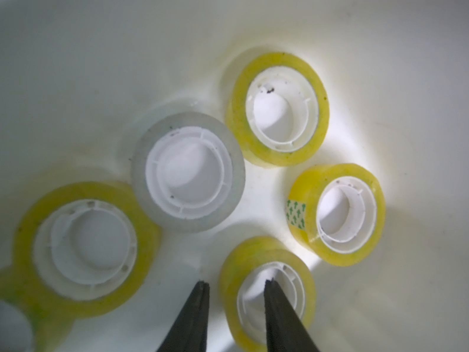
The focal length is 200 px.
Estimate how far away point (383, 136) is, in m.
0.112
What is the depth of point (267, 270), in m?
0.106
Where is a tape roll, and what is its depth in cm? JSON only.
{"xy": [335, 207], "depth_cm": 11.7}
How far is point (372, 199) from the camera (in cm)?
10.3
